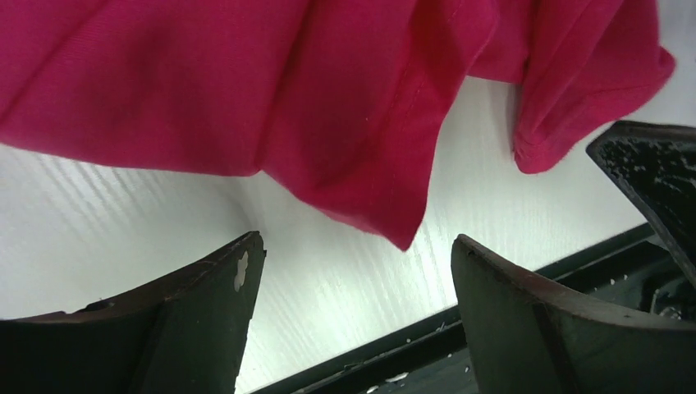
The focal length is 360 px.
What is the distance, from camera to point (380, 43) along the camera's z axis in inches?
4.26

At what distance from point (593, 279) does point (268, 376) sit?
0.217 m

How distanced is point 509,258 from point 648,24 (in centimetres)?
12.8

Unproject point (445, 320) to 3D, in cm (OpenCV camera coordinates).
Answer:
(5.6, 7.6, 21.6)

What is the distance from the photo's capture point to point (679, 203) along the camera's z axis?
0.103 metres

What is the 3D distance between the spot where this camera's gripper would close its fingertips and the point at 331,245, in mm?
21

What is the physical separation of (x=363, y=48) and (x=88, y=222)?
0.120m

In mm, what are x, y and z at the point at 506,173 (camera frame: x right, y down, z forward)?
(76, -12, 176)

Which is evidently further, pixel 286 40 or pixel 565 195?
pixel 565 195

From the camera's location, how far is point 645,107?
0.180m

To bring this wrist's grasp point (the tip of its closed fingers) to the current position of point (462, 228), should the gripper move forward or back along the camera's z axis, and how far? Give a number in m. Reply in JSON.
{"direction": "forward", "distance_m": 0.035}

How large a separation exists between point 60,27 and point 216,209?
0.250ft

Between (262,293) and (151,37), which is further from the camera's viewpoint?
(262,293)

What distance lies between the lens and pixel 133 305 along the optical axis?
74 millimetres

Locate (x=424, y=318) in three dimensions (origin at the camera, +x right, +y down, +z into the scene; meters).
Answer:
(0.042, 0.072, 0.210)

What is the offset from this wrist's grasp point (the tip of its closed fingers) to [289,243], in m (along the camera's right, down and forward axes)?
(-0.029, 0.002, 0.011)

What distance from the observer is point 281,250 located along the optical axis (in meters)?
0.161

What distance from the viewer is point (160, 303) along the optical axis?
0.253 feet

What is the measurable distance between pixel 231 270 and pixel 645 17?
193 mm

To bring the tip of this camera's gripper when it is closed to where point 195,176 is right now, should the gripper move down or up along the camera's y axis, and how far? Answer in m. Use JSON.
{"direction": "up", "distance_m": 0.027}

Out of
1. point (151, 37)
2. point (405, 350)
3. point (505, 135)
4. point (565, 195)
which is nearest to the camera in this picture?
point (151, 37)

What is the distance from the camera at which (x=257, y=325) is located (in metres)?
0.178

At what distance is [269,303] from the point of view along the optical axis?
173mm

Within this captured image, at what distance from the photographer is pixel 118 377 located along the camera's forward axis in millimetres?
62

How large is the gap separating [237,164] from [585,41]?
0.448 feet

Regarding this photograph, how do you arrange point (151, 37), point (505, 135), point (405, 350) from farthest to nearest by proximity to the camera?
point (405, 350) > point (505, 135) > point (151, 37)
